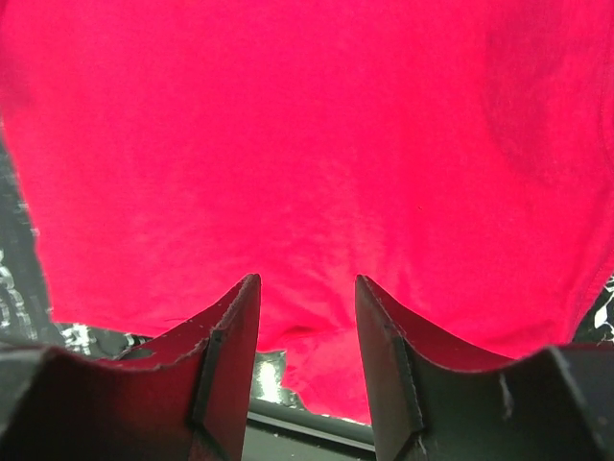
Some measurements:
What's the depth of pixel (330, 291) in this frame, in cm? 33.1 cm
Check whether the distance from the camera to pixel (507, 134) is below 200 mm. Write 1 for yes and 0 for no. 0
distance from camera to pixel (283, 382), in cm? 38.0 cm
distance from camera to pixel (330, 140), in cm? 29.3 cm
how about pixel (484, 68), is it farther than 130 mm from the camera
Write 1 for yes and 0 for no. 1
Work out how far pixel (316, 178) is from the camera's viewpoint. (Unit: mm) 307 mm
